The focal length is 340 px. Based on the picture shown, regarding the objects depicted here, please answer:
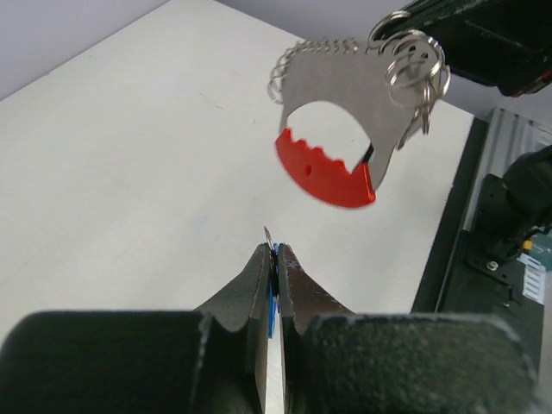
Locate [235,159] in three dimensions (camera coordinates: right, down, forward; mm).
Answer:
(-66, -82, 531)

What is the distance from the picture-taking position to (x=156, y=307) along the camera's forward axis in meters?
0.399

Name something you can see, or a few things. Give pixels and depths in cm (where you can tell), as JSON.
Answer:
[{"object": "red toothed tag", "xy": [325, 178], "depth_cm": 19.4}, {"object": "keyring", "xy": [427, 90]}]

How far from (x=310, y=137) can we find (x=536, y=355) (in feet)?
1.445

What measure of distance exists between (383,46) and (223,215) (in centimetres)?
35.1

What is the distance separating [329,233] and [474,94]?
1.547 feet

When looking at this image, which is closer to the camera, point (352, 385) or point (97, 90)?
point (352, 385)

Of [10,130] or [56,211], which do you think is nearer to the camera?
[56,211]

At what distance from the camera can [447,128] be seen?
0.638 meters

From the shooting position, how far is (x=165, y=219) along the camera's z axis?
0.460m

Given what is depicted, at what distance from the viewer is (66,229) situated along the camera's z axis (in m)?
0.434

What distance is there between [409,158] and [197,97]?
0.385m

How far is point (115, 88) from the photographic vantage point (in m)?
0.576

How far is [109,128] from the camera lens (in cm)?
53.0

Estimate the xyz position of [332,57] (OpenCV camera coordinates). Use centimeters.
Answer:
(3.1, -8.8, 19.1)

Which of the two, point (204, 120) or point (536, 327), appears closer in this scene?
point (536, 327)

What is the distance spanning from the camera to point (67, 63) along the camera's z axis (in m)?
0.592

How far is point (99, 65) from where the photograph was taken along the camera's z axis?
1.972ft
